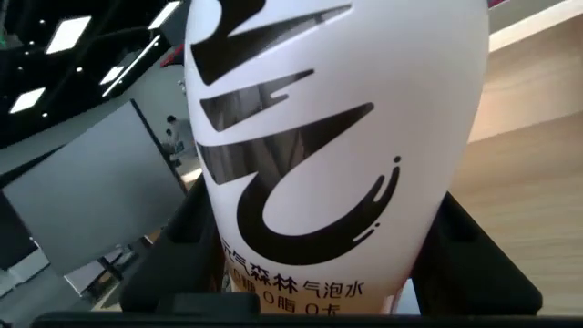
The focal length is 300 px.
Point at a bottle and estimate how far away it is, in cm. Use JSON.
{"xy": [329, 156], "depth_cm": 6.0}
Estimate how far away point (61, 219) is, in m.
0.783
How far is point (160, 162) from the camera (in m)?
0.679
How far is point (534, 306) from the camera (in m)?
0.064
